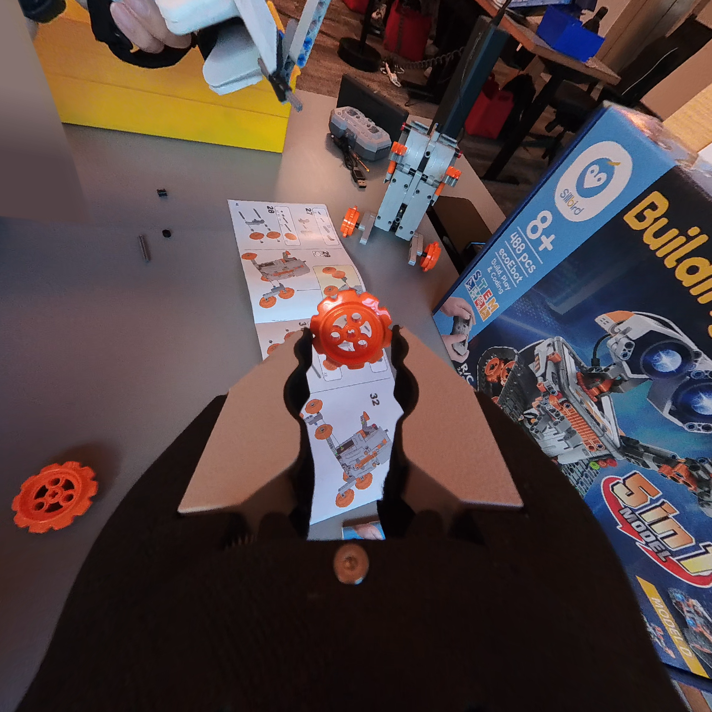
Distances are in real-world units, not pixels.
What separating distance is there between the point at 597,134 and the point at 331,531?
32.7cm

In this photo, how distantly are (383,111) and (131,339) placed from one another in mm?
527

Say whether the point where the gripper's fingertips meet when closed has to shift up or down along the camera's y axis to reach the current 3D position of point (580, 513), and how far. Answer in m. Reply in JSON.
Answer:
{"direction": "down", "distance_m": 0.045}

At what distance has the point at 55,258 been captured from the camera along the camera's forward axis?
0.879ft

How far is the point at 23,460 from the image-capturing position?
19.7 cm

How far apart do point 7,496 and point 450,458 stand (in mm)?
273

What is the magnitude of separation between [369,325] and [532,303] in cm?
16.8

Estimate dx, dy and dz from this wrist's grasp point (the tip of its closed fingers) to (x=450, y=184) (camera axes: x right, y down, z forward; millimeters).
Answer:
(105, -175, 174)

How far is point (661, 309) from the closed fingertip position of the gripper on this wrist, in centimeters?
17.6

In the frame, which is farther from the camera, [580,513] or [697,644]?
[697,644]

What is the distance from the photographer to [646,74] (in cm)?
193.0

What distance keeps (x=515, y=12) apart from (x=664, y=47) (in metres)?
1.096

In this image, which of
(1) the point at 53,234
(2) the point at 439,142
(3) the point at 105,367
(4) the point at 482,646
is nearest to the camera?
(4) the point at 482,646

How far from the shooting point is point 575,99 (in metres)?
2.145

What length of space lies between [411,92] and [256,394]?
344.0 cm

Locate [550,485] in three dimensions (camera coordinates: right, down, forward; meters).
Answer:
(0.043, 0.029, 0.067)

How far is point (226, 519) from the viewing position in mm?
61

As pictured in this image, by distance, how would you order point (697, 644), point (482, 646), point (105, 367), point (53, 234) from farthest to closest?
point (53, 234)
point (105, 367)
point (697, 644)
point (482, 646)

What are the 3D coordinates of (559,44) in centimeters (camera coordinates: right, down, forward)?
(104.8, -160.0, 153.6)

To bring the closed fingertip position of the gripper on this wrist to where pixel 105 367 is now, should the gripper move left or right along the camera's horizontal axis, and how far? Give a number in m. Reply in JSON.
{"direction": "left", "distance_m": 0.198}

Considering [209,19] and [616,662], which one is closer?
[616,662]

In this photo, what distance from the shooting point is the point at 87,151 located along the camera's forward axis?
1.107 feet

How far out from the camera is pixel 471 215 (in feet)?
1.682

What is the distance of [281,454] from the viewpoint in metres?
0.074

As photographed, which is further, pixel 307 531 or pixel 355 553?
pixel 307 531

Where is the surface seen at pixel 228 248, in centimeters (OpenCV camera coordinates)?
(-14.1, -11.9, 33.0)

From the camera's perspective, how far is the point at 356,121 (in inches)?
18.87
